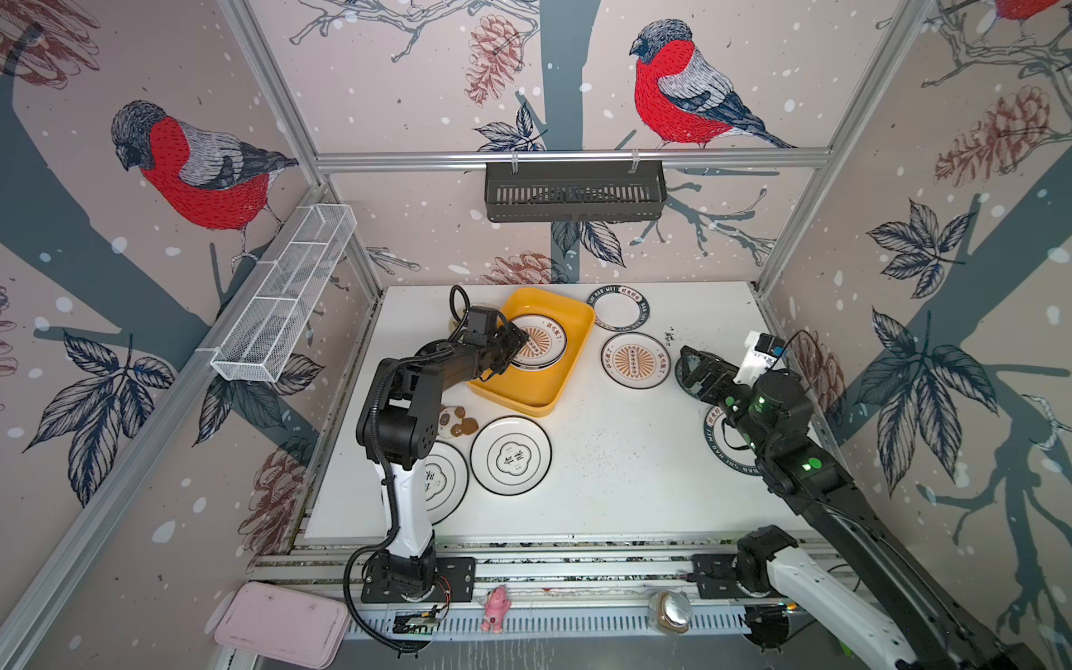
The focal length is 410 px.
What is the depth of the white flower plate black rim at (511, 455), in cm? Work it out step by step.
Opposite edges: (482, 484), (540, 426)
Real size ≈ 17.2 cm
Size in pixels = √((540 - 482)² + (484 - 426)²) = 82 px
Distance = focal length · real size / size in pixels = 410 · 17.2 / 82 = 86.0 cm
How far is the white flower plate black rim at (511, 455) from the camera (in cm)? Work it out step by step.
Opposite edges: (482, 426), (540, 484)
Real size ≈ 18.1 cm
Size in pixels = √((540 - 482)² + (484 - 426)²) = 82 px
Distance = focal length · real size / size in pixels = 410 · 18.1 / 82 = 90.5 cm
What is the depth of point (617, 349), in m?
1.074
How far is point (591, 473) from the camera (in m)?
0.871
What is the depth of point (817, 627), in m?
0.698
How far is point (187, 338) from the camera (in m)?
0.654
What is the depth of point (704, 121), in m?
0.911
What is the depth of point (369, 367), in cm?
105.9
